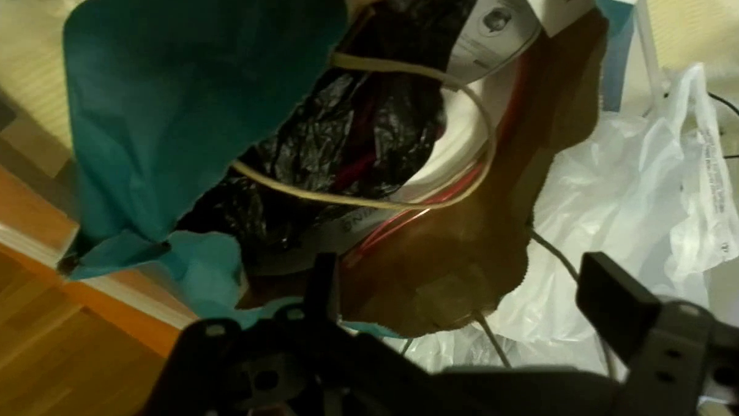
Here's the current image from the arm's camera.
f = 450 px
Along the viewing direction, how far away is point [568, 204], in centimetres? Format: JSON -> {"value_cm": 31.5}
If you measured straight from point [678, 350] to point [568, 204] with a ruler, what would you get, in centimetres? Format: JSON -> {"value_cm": 23.8}
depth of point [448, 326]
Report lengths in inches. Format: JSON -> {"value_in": 11.3}
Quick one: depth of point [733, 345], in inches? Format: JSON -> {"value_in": 4.3}
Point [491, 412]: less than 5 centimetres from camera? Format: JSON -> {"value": false}
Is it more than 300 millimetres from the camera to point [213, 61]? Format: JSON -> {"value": false}
